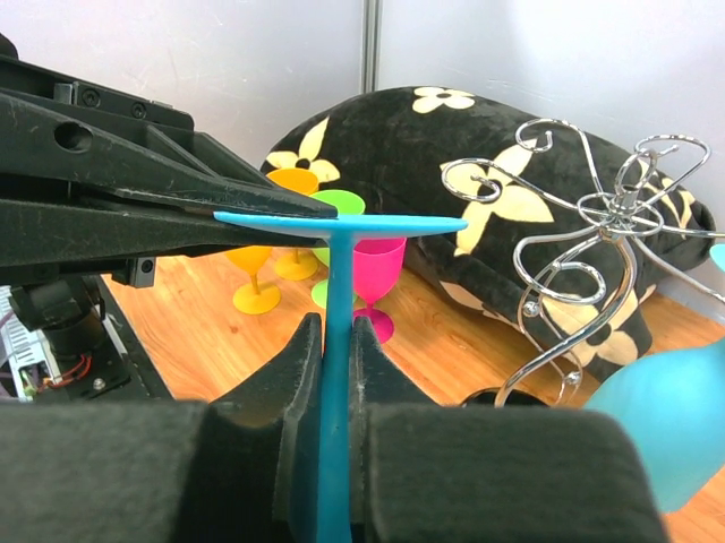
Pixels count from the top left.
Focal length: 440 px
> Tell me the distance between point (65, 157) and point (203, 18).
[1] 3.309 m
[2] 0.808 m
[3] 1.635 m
2
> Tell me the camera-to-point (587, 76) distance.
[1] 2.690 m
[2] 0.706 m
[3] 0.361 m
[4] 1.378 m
2
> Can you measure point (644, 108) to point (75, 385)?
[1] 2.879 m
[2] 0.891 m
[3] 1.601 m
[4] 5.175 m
2
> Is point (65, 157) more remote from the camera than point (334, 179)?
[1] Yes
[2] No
2
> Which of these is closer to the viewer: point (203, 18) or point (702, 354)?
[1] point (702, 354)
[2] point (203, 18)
1
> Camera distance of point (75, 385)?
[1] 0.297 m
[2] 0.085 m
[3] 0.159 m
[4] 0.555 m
4
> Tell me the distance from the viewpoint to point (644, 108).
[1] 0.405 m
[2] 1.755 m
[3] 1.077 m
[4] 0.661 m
4
